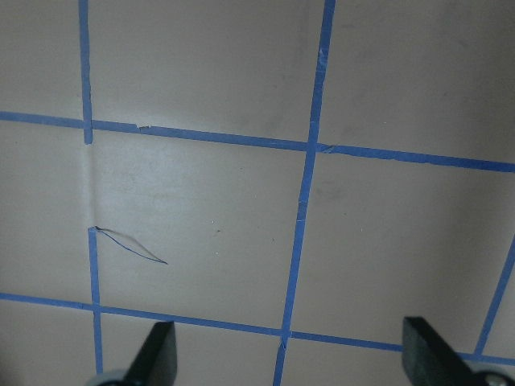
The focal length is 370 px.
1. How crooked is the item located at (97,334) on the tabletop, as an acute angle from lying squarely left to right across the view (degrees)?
~83 deg
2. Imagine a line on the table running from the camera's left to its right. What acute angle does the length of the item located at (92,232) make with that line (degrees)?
~85 deg
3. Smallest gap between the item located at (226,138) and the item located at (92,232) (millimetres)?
~120 millimeters
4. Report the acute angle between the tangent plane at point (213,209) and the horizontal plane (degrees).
~0 deg
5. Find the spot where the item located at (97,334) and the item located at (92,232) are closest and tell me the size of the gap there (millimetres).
~9 millimeters
